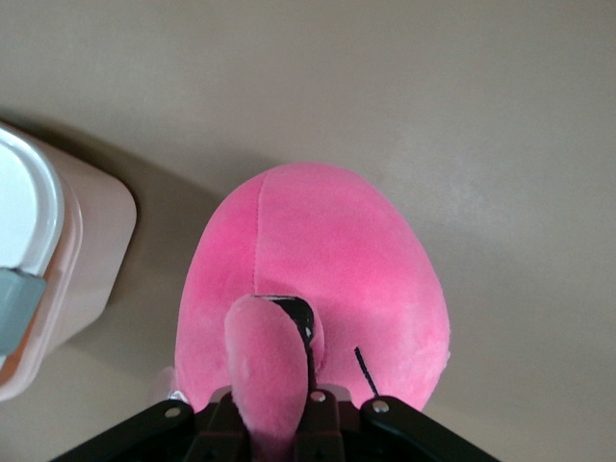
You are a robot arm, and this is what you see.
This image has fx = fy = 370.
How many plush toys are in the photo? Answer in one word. One
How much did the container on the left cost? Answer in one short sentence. The photo can't tell me what the container cost.
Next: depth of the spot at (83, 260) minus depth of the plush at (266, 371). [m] 0.220
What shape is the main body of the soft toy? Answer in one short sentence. It is rounded, like an egg.
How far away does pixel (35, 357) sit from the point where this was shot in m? 0.323
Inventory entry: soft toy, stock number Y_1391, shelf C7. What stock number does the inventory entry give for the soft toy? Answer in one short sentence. The stock number is Y_1391.
